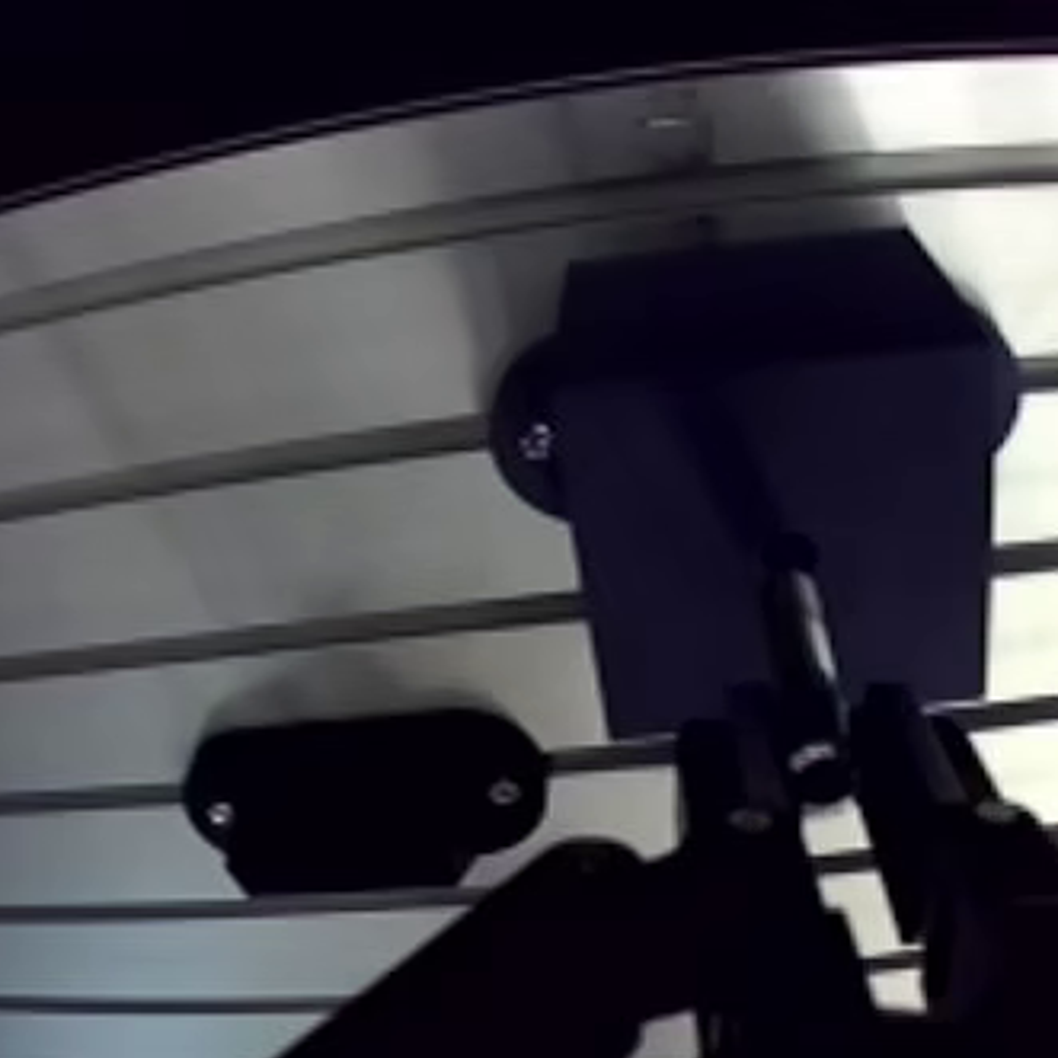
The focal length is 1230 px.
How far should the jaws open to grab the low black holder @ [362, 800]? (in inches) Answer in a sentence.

To grasp the low black holder @ [362, 800], the gripper must open about 1.9 inches.

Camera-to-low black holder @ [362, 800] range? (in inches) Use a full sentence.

The distance from the camera to the low black holder @ [362, 800] comes out to 12.7 inches.

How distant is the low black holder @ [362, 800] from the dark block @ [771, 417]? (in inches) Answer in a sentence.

A straight line from the dark block @ [771, 417] to the low black holder @ [362, 800] would be 6.9 inches long.

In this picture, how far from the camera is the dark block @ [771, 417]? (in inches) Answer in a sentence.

The z-distance from the camera to the dark block @ [771, 417] is 7.8 inches.

